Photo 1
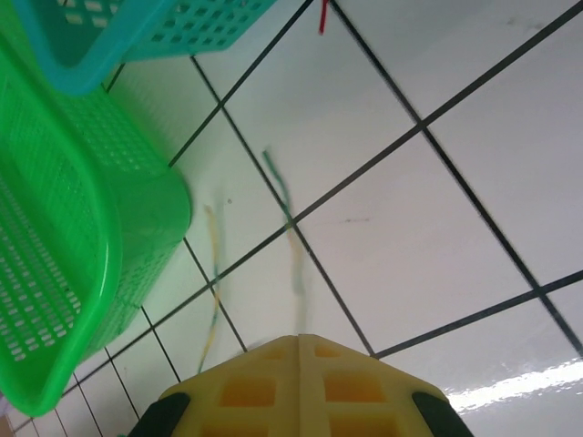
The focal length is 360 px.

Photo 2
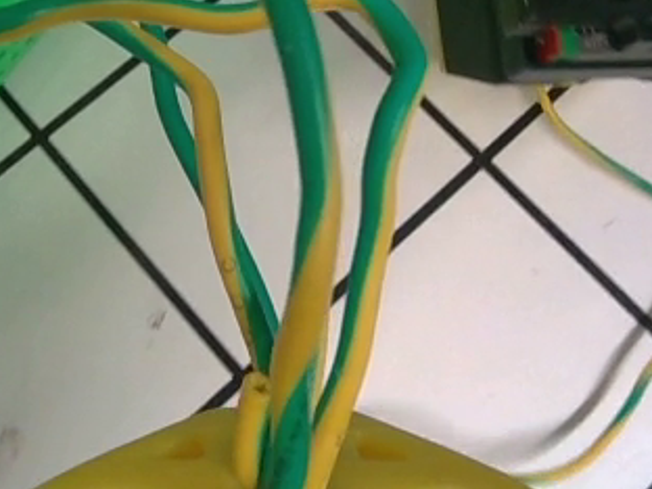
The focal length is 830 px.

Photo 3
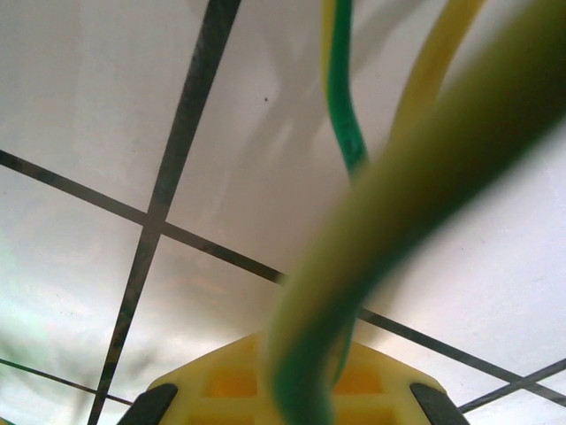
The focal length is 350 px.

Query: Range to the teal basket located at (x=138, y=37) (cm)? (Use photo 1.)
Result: 14.7 centimetres
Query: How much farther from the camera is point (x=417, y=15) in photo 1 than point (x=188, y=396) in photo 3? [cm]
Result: 12.1 centimetres
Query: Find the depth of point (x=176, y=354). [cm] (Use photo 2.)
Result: 24.7 centimetres
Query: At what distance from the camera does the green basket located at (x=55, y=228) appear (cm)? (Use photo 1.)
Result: 40.4 centimetres
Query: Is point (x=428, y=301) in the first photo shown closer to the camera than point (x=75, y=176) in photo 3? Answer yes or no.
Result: no
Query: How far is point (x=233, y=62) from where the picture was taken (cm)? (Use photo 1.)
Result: 24.5 centimetres
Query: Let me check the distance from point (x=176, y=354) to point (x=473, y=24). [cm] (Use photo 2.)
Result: 12.7 centimetres
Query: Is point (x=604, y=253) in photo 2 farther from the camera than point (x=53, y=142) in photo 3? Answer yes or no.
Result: yes
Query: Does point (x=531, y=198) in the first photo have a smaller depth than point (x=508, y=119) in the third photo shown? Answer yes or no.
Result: no
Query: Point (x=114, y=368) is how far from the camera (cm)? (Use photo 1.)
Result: 39.8 centimetres
